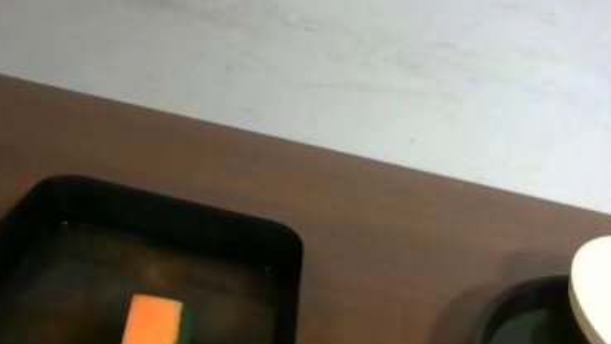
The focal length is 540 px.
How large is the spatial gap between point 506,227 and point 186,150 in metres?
0.341

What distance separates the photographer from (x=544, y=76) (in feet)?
1.950

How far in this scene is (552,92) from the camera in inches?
23.68

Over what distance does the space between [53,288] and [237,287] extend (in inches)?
4.71

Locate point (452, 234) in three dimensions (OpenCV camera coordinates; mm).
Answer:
(141, 61, 522)

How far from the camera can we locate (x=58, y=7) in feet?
1.866

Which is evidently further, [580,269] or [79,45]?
[79,45]

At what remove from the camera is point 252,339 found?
0.328m

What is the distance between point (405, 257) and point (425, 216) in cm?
9.2

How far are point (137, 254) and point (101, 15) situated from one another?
31.8 centimetres

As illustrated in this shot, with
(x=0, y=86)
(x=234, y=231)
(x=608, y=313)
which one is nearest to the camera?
(x=234, y=231)

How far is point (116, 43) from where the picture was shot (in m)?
0.586

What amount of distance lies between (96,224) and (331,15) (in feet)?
1.075

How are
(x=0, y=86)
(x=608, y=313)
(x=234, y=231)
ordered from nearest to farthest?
(x=234, y=231) → (x=608, y=313) → (x=0, y=86)

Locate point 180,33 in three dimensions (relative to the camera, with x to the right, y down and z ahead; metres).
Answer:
(-0.135, -0.148, 0.580)

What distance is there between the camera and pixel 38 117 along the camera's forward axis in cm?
52.8

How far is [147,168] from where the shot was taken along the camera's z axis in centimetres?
49.2

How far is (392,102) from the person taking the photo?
0.610m

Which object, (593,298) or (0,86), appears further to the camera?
(0,86)

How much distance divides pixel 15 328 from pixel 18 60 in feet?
1.335

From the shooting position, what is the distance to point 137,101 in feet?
2.015

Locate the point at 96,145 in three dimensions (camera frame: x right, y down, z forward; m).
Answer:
(-0.201, -0.025, 0.506)

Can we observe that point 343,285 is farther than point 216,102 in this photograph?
No
